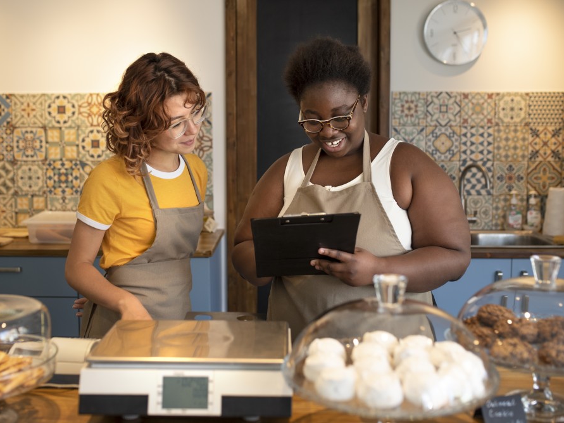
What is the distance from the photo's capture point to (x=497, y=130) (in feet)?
13.0

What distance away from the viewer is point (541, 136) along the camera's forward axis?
3.96 m

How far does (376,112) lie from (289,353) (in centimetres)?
286

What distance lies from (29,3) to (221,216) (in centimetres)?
166

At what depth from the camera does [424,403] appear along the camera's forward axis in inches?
42.4

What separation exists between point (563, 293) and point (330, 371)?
0.57 metres

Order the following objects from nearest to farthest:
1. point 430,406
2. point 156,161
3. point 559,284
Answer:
point 430,406
point 559,284
point 156,161

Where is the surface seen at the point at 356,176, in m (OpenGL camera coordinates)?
(0.22, 0.10, -2.01)

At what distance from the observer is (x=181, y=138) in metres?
2.00

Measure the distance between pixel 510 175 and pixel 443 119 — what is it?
0.51 m

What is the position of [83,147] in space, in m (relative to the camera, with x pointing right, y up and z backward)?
(-1.18, 0.38, -4.01)

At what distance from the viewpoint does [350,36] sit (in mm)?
3968

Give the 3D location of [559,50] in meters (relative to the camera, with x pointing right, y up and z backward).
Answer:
(1.58, 0.91, -3.92)

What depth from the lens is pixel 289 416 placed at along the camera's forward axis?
129 centimetres

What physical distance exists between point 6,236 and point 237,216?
1292 mm

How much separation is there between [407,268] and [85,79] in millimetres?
2758

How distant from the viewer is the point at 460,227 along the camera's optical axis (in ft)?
6.19

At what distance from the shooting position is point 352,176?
2013 mm

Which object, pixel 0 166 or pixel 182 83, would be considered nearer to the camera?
pixel 182 83

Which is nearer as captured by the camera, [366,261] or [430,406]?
[430,406]

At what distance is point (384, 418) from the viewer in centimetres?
110

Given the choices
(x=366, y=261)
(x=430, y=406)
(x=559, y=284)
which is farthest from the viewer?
(x=366, y=261)

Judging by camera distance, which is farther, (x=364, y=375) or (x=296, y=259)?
(x=296, y=259)
